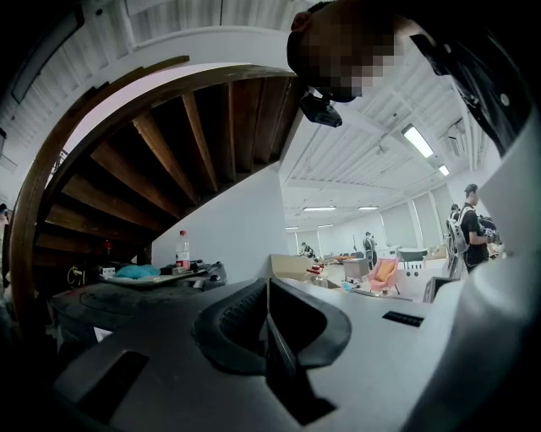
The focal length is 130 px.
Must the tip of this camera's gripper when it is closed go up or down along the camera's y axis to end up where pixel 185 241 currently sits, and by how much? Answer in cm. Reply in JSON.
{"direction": "down", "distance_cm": 6.9}

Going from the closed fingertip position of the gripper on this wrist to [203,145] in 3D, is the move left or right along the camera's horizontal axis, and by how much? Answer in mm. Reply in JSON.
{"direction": "left", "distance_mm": 512}

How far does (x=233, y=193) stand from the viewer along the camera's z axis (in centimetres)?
161.0

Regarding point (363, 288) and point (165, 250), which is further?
point (363, 288)

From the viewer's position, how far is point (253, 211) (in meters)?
1.640

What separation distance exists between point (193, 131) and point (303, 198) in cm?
319.0

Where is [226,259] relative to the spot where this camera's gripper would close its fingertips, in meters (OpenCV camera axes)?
(-0.497, 0.464, 1.318)

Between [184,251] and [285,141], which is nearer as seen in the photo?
[184,251]

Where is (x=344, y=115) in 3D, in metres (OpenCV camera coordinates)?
(0.787, -1.046, 0.997)

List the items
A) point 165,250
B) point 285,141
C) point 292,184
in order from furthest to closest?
point 292,184, point 285,141, point 165,250

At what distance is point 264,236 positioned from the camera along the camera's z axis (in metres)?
1.614

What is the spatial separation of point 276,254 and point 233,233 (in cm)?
60.6

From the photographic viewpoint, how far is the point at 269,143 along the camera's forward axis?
1.390 meters

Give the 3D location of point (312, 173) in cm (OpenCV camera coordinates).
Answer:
(91.5, -88.9, 250.1)

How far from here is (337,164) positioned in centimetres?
222.6

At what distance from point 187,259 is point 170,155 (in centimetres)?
74.8

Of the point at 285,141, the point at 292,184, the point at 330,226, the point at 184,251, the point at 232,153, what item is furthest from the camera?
the point at 330,226

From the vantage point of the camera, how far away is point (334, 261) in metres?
4.776

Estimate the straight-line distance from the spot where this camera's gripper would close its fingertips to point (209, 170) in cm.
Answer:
123.3

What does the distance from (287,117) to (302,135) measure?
25.9cm

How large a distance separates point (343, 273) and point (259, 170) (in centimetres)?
496.0

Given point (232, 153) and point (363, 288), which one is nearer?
point (232, 153)

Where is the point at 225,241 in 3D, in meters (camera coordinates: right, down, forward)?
(-0.515, 0.310, 1.468)

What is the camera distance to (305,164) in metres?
2.211

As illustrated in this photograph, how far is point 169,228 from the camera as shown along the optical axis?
1293 millimetres

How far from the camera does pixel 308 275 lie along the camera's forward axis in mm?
983

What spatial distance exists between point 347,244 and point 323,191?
298.0cm
